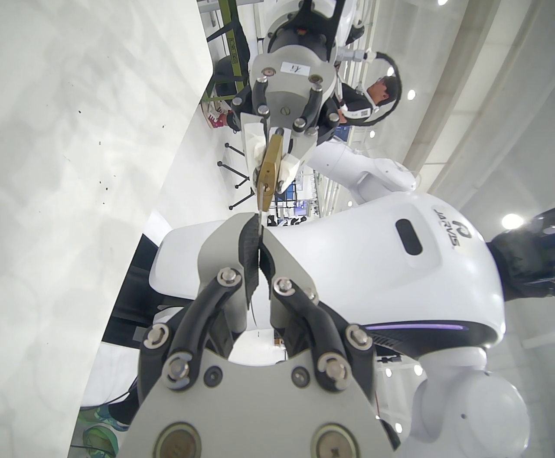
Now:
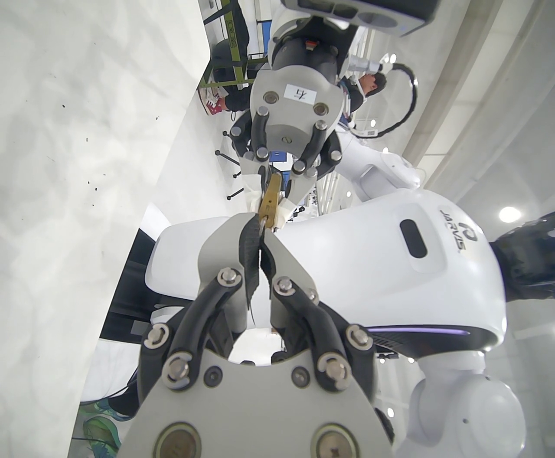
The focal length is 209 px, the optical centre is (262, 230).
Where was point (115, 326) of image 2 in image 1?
[117, 332]
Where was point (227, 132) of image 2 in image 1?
[229, 144]
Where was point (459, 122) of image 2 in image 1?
[457, 132]
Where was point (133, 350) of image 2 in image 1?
[134, 355]
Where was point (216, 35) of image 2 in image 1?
[218, 52]
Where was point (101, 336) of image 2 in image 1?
[103, 340]
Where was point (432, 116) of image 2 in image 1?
[430, 126]
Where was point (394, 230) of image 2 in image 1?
[390, 230]
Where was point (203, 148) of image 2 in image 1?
[205, 159]
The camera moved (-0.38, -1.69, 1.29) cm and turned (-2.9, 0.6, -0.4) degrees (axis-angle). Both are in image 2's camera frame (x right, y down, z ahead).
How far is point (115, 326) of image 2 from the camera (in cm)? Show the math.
In image 1: (117, 332)
Lens distortion: too large to triangulate
Estimated depth ≈ 54.2 cm
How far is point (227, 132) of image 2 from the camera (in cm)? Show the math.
In image 1: (229, 144)
Lens distortion: small
Without the rotation = (229, 144) rotated by (2.9, -0.6, 0.4) degrees = (227, 131)
Parallax in y = 131 - 132 = -1 px, too small to triangulate
Estimated depth ≈ 270.1 cm
